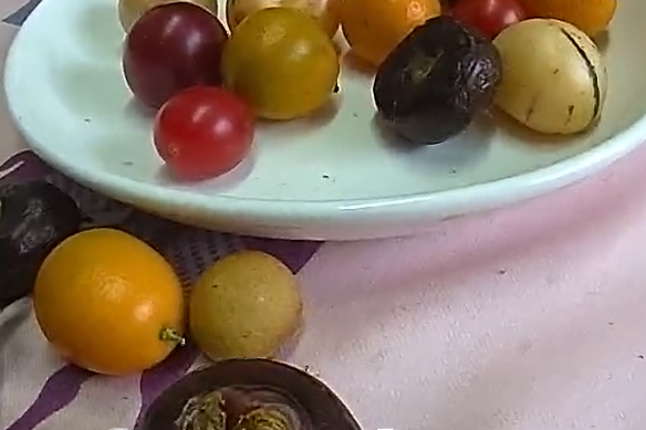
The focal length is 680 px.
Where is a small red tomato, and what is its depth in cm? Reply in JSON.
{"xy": [205, 130], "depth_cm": 19.3}
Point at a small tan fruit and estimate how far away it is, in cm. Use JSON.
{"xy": [247, 305], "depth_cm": 16.0}
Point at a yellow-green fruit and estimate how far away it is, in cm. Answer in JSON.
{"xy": [280, 62], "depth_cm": 20.4}
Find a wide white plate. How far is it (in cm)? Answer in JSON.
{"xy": [473, 200], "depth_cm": 15.0}
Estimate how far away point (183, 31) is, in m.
0.218
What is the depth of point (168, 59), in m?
0.220
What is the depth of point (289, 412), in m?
0.114
